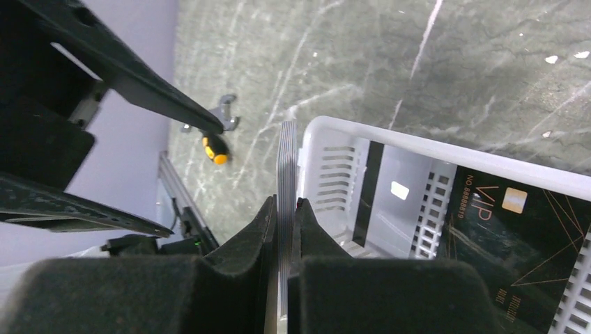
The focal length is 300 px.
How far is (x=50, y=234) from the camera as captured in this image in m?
0.634

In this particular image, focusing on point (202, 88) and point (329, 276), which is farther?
point (202, 88)

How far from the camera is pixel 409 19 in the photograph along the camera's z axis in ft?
0.650

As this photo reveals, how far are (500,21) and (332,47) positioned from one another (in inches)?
4.97

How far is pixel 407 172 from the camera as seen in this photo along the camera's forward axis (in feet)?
0.649

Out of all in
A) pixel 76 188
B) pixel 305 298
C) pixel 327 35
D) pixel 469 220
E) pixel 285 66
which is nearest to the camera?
pixel 305 298

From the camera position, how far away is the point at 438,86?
0.612 ft

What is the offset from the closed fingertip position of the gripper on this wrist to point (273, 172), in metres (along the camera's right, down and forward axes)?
(-0.025, -0.010, 0.191)

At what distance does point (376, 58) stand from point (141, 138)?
0.599 meters

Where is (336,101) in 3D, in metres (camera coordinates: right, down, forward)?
(0.030, -0.054, 0.256)

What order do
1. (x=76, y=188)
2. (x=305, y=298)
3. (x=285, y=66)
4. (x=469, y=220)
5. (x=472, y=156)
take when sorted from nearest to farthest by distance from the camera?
(x=305, y=298)
(x=472, y=156)
(x=469, y=220)
(x=285, y=66)
(x=76, y=188)

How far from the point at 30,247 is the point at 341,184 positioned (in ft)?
2.367

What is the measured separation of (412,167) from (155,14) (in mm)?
570

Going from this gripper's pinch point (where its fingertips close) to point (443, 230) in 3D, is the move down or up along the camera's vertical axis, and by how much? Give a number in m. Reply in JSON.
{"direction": "down", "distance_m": 0.020}

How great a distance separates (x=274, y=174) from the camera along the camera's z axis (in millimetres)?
339

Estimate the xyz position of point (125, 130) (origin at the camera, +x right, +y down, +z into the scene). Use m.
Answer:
(-0.369, -0.074, 0.632)

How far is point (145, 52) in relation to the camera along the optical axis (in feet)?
1.892

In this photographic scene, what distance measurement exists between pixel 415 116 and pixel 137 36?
561 millimetres

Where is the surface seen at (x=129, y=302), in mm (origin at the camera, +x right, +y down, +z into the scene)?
(-17, 14, 30)

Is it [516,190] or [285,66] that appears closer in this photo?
[516,190]

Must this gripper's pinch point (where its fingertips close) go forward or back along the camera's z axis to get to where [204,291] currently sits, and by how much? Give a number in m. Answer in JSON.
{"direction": "back", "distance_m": 0.114}

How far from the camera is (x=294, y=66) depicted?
0.972 feet

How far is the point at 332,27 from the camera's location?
253 millimetres

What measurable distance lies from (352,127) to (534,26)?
0.102 metres

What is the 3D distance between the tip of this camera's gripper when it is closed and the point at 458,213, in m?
0.095

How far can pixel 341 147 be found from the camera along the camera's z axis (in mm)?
238

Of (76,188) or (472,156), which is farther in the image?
(76,188)
